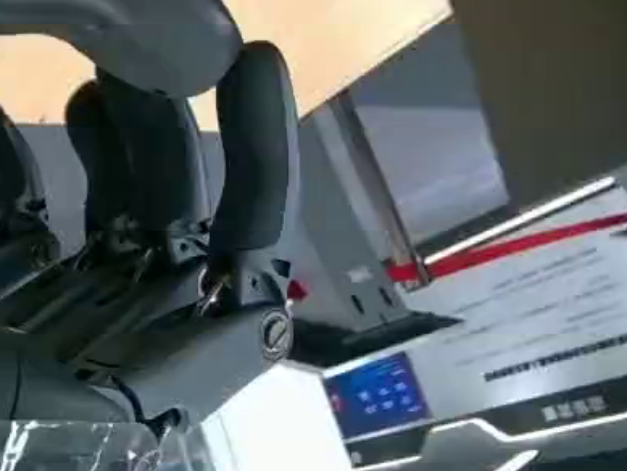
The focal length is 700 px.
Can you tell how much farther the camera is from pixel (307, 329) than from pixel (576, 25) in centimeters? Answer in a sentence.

The camera's distance to pixel (307, 329) is greater than its distance to pixel (576, 25) by 124.0cm.

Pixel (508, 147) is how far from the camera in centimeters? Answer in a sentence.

The distance from the camera to pixel (508, 147) is 33.0cm.

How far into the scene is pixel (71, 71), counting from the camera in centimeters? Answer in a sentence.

Pixel (71, 71) appears at a camera distance of 51.5cm.

